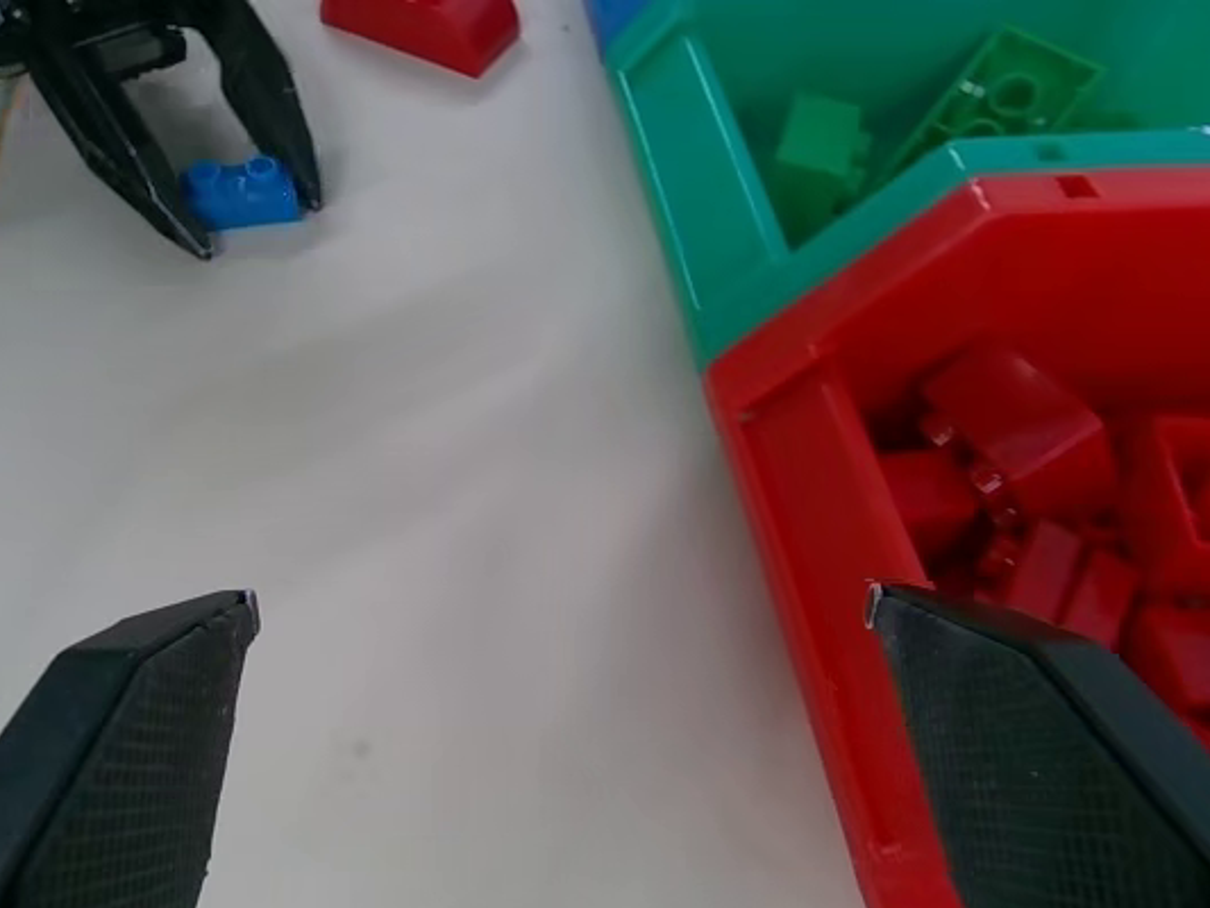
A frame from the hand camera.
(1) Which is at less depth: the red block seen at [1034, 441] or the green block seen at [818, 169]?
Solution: red block
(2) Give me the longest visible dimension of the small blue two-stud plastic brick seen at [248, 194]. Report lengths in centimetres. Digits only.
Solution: 2.9
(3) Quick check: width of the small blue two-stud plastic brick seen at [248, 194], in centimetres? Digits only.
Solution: 1.6
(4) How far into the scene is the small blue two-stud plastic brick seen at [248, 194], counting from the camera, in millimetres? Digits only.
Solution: 247
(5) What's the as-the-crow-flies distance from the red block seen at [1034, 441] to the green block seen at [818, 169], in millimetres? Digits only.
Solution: 97
